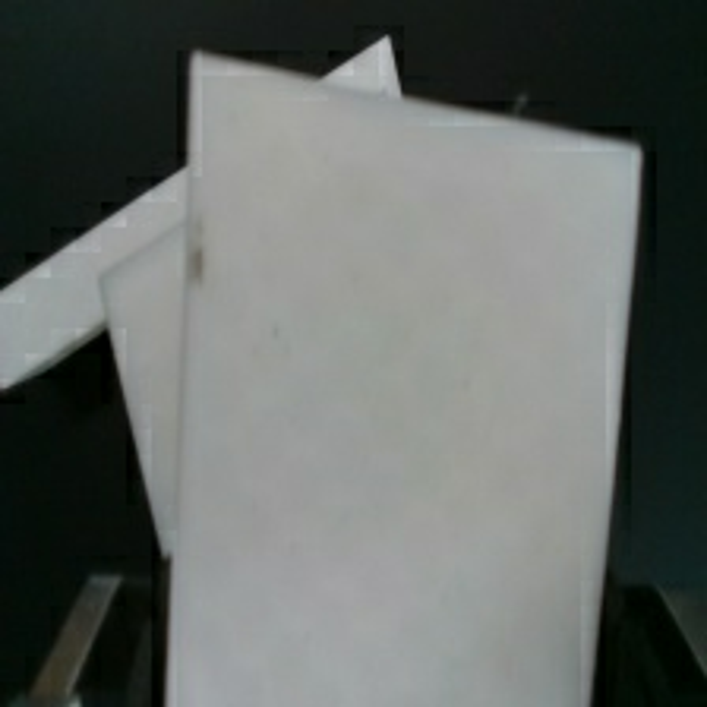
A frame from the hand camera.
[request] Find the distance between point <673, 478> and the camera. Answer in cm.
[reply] The camera sees point <673, 478> at a depth of 24.1 cm.
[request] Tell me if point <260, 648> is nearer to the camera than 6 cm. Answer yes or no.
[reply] No
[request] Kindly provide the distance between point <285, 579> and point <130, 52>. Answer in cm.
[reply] The straight-line distance between point <285, 579> and point <130, 52> is 18.6 cm.
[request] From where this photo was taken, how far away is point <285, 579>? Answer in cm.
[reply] Measured from the camera, point <285, 579> is 8.2 cm away.
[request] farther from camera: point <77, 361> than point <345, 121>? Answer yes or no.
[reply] Yes
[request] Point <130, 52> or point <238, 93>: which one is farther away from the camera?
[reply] Between point <130, 52> and point <238, 93>, the more distant from the lens is point <130, 52>.
